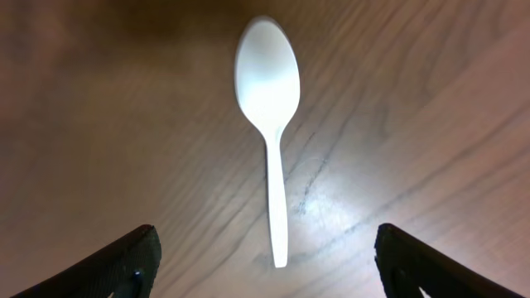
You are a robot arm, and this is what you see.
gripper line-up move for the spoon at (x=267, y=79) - right by 0 cm, up by 4 cm
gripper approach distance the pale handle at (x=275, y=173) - 8 cm
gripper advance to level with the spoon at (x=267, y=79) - 9 cm
